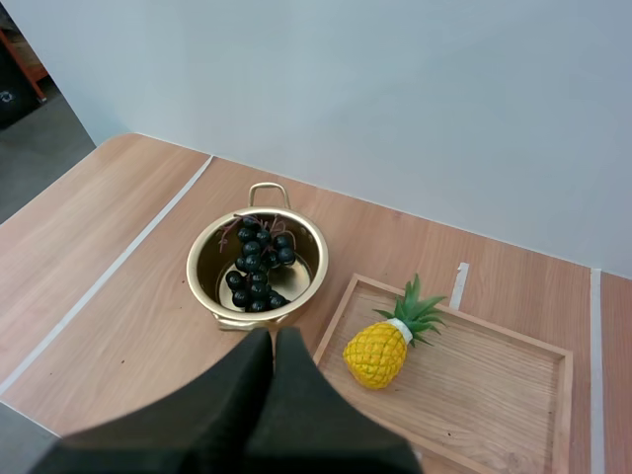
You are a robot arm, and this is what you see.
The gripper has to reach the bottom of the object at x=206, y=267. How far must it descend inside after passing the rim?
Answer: roughly 6.6 centimeters
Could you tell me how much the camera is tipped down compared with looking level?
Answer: roughly 51°
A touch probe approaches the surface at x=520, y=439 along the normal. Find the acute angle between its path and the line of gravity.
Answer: roughly 1°
